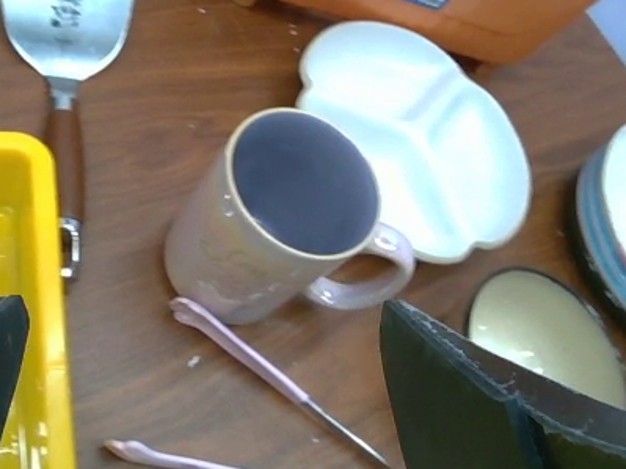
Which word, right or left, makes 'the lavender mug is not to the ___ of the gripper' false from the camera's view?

Right.

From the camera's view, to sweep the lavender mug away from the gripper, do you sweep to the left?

No.

